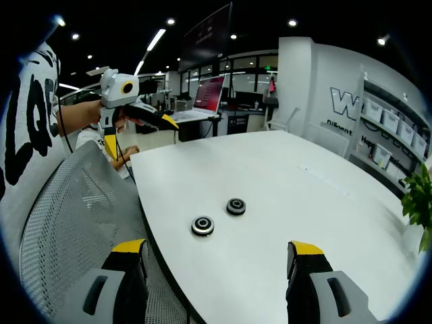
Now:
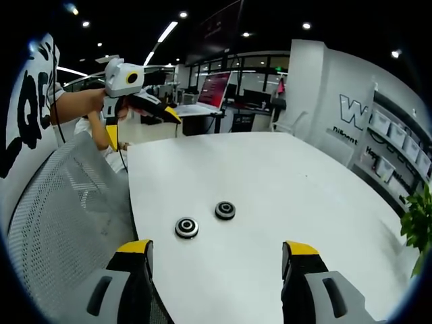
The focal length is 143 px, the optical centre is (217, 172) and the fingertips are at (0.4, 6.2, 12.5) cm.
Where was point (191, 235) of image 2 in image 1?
[207, 232]
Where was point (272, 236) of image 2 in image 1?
[282, 229]
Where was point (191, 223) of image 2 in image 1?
[207, 221]
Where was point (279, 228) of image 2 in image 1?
[288, 221]
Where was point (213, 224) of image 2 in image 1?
[226, 220]
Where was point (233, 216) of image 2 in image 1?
[244, 211]
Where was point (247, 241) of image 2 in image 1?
[260, 234]
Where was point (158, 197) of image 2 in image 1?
[169, 200]
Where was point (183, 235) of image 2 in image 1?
[199, 233]
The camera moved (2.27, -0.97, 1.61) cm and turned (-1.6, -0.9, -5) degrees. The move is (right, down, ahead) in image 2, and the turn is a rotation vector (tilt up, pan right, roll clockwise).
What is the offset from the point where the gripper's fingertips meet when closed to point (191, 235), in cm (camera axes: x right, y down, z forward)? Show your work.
In image 1: (207, 232)
Lens distortion: too large to triangulate
Depth by eye ≈ 22.8 cm
Right of the camera ≈ -4.5 cm
Down from the camera ≈ 11.0 cm
Offset = (right, down, depth) - fingertips = (-4.5, 11.0, 22.8) - (0.4, 6.2, 12.5) = (-4.9, 4.8, 10.3) cm
Between the fingers? no
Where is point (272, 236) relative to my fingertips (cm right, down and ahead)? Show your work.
In image 1: (282, 229)
Lens distortion: too large to triangulate
Depth by eye ≈ 25.8 cm
Right of the camera ≈ 11.3 cm
Down from the camera ≈ 13.3 cm
Offset = (right, down, depth) - fingertips = (11.3, 13.3, 25.8) - (0.4, 6.2, 12.5) = (10.9, 7.1, 13.3) cm
Between the fingers? no
